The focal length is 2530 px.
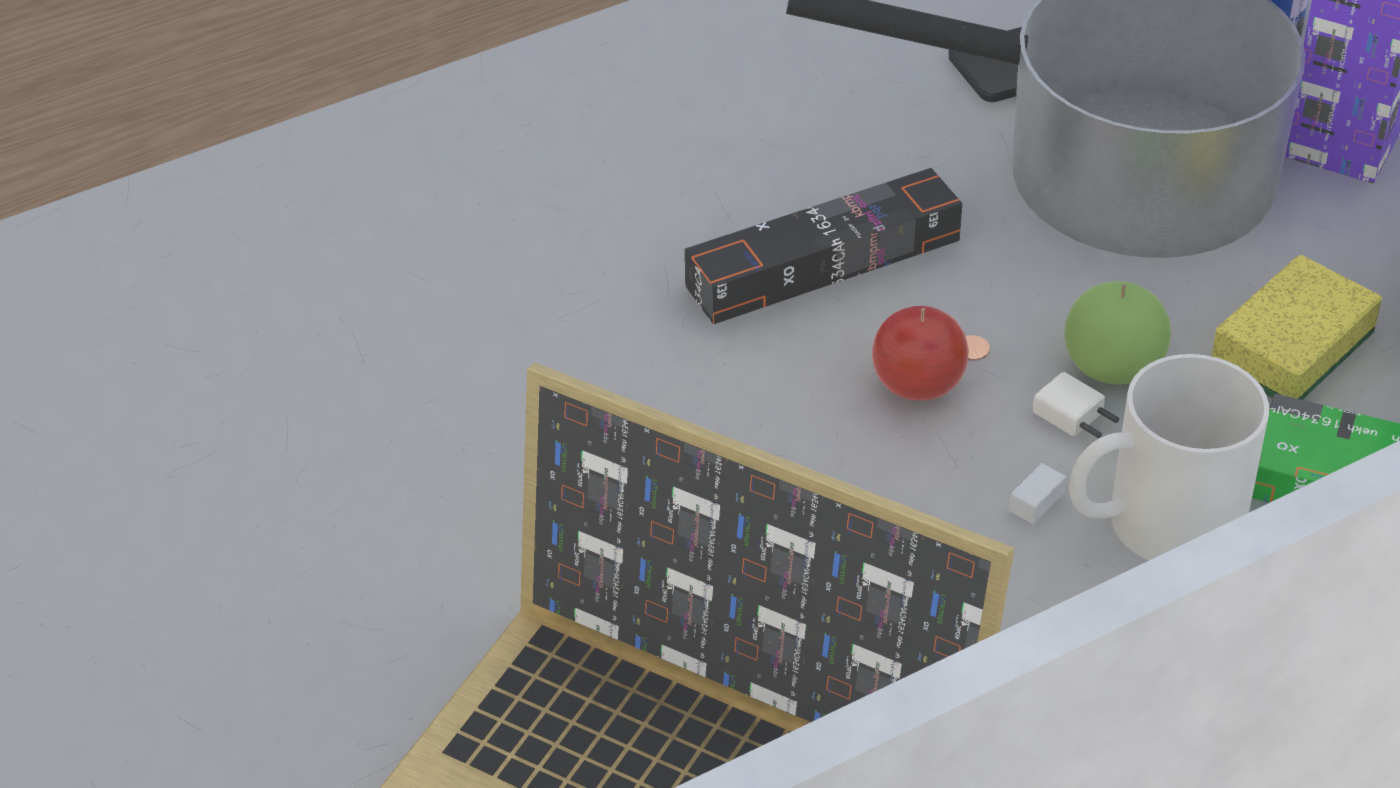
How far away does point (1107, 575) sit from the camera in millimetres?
1590

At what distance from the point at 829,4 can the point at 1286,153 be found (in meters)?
0.367

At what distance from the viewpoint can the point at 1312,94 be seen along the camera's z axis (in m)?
1.834

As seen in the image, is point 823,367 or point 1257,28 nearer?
point 823,367

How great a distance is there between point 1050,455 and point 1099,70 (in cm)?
39.0

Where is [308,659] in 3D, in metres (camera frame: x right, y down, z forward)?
(-0.239, 0.162, 1.549)

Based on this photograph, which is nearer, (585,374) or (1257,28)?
(585,374)

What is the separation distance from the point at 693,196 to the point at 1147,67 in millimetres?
365

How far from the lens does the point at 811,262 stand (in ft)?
5.784

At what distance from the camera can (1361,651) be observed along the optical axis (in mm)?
1009

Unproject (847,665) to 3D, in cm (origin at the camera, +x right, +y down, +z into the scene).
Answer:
(8.4, 15.5, 144.5)

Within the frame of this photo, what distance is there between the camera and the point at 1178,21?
189.0 centimetres

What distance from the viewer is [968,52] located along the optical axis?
5.926ft

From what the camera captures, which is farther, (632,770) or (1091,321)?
(1091,321)

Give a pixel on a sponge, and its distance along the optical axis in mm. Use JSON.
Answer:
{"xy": [1298, 328], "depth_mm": 1700}

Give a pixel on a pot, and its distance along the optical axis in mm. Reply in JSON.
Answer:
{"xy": [1135, 86], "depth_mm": 1935}

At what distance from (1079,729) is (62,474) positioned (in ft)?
3.040

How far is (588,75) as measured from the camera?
196.5 cm

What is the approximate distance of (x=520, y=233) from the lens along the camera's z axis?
72.12 inches
